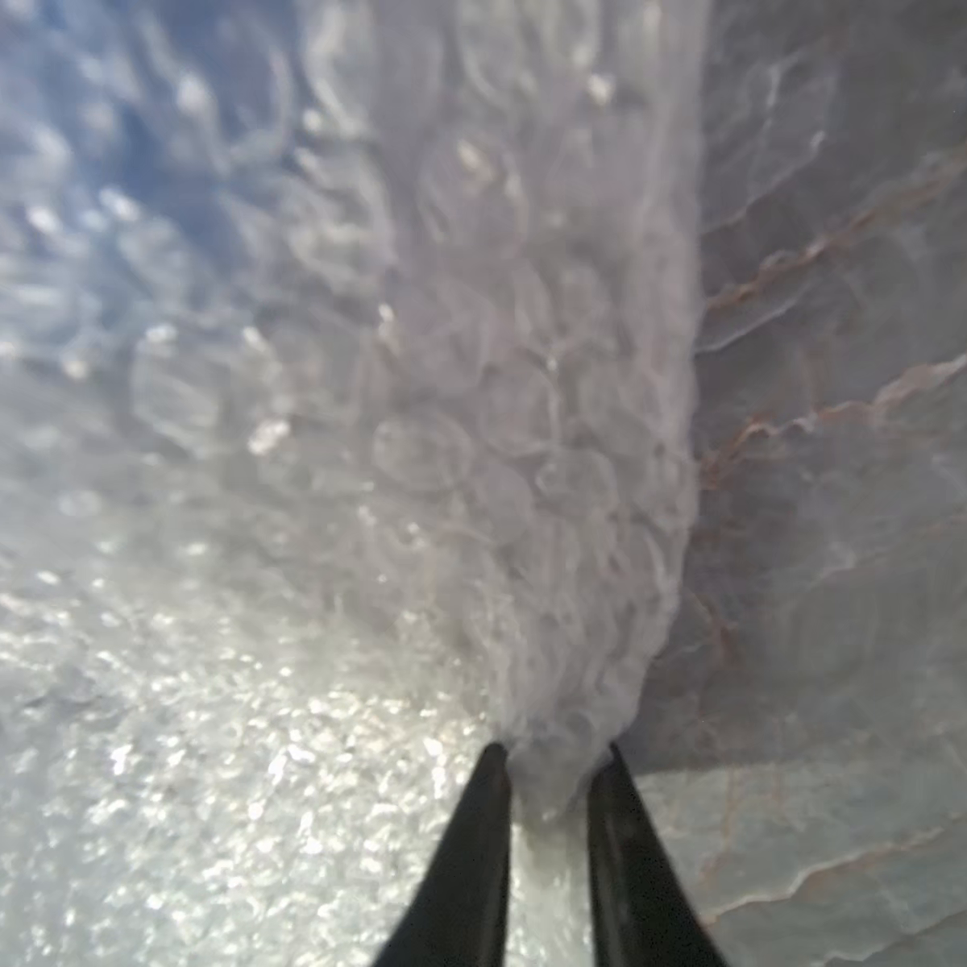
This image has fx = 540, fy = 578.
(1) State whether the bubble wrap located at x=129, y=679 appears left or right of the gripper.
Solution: Left.
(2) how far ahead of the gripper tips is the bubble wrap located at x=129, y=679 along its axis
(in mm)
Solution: 10 millimeters.
